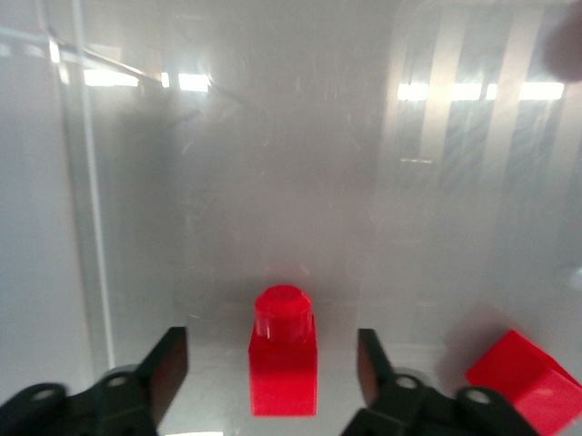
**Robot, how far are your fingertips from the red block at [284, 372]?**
1.8 centimetres

